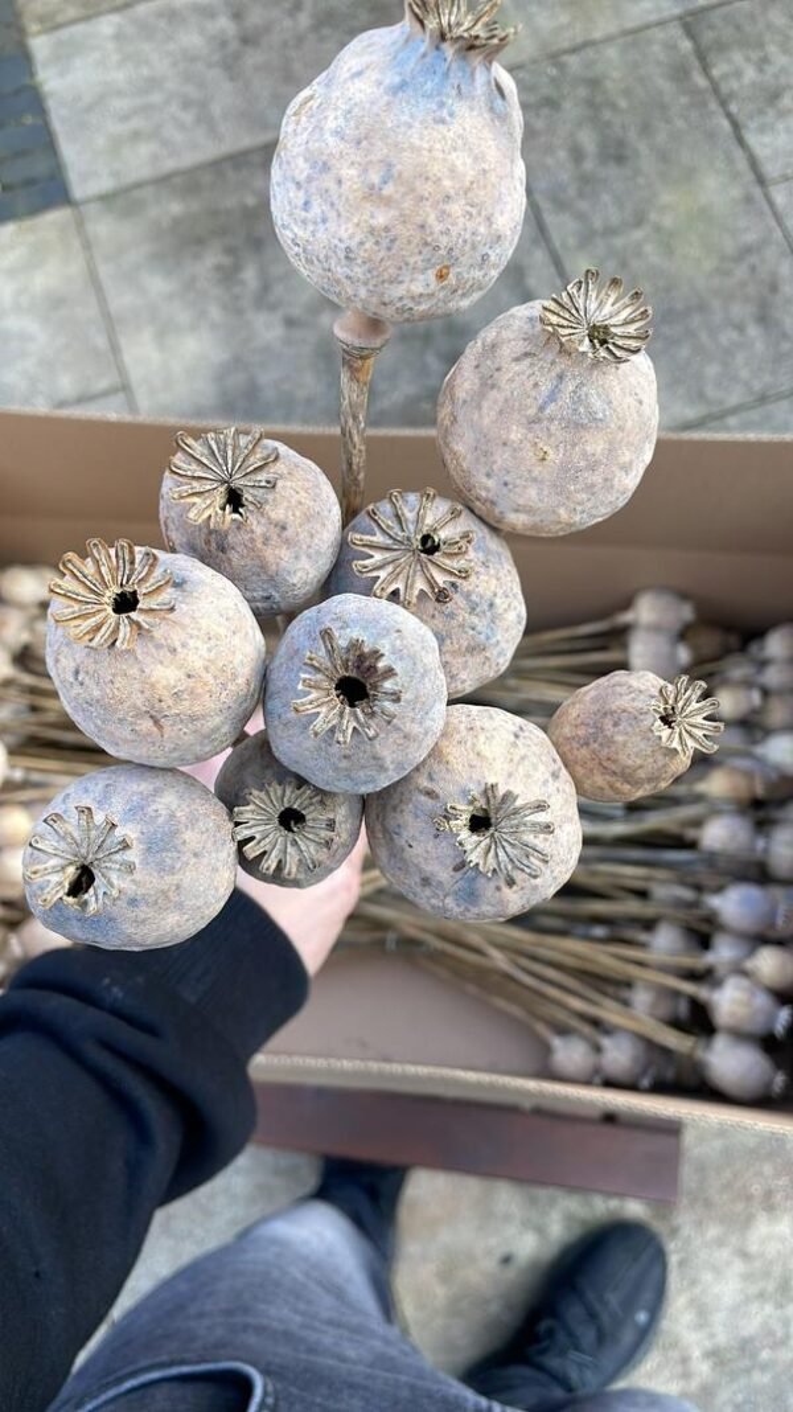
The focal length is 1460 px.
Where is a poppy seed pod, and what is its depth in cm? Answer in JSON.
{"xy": [554, 411], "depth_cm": 30.7}
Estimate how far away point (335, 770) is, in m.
0.293
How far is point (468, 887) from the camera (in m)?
0.304
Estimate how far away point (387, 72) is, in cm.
28.6
